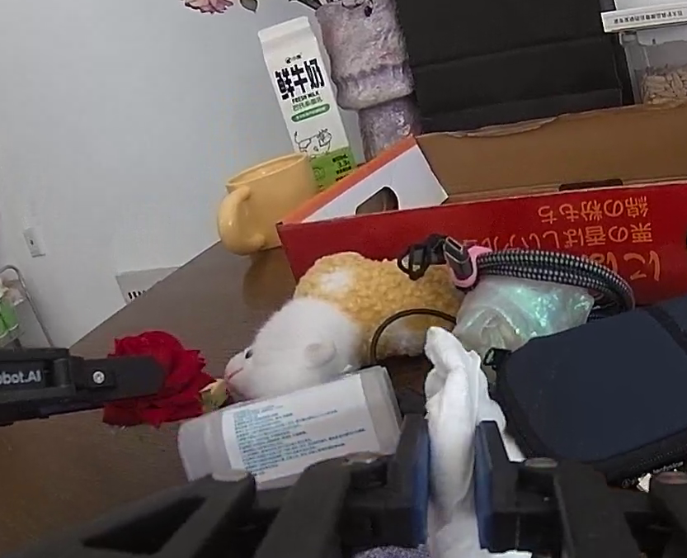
Tell me the distance from the camera to pixel x=444, y=505.
122 mm
Tell me the distance from the camera to pixel x=90, y=475.
336 mm
Tell me the distance from the camera to pixel x=576, y=296.
260 mm
Tell me the distance from the camera to pixel x=96, y=83.
1230 mm
Tell me the distance from the camera to pixel x=151, y=125.
1191 mm
Tell me the distance from the camera to pixel x=652, y=290.
299 mm
Depth of pixel x=195, y=78 from the viewer?
1076 mm
